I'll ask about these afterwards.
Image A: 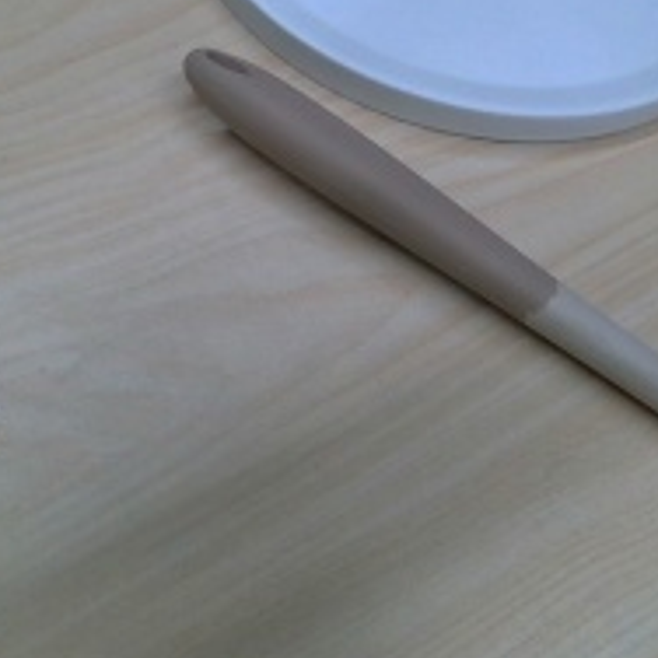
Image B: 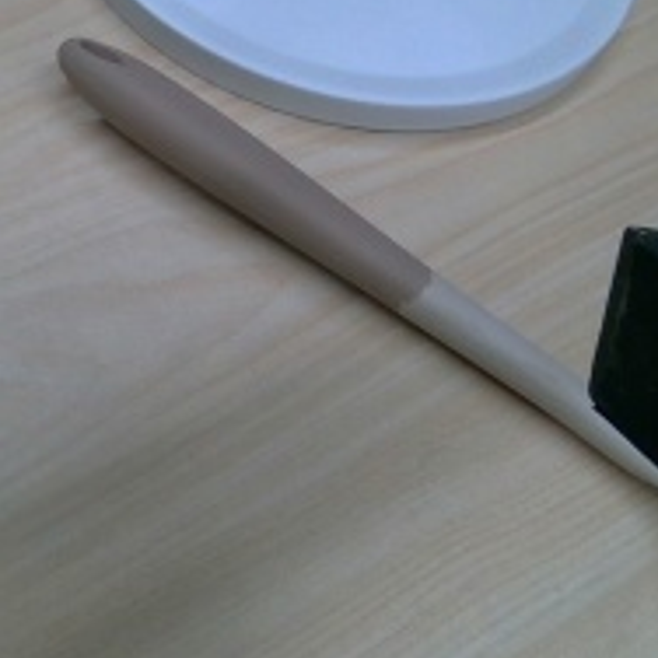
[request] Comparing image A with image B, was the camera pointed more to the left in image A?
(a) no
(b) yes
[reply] b
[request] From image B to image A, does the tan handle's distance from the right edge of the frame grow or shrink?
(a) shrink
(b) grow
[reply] a
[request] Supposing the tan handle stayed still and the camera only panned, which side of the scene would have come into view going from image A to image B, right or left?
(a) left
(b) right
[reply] b
